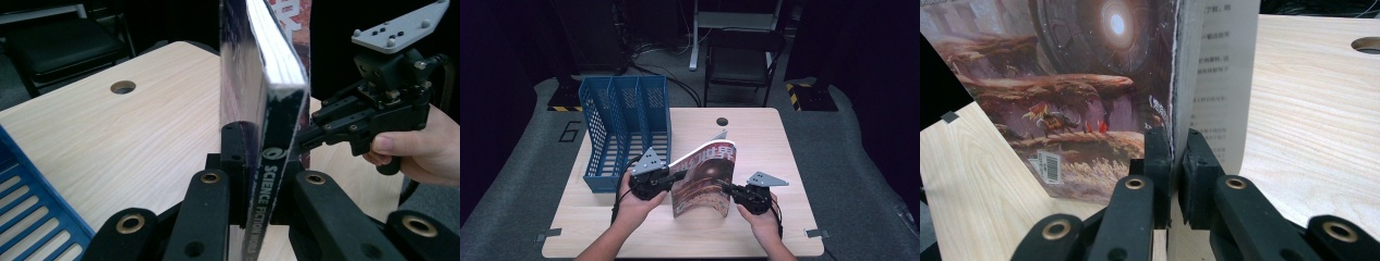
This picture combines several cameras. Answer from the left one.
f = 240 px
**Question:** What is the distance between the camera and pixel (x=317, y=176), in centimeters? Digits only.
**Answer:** 7.6

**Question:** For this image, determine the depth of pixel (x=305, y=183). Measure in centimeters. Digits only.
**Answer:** 7.2

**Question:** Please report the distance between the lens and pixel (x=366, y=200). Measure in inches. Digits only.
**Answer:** 13.3

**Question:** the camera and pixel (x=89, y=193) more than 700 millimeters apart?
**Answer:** No

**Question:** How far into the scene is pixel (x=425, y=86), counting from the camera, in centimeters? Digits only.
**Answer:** 20.9

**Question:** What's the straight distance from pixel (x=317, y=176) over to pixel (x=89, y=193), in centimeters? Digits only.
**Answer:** 32.4

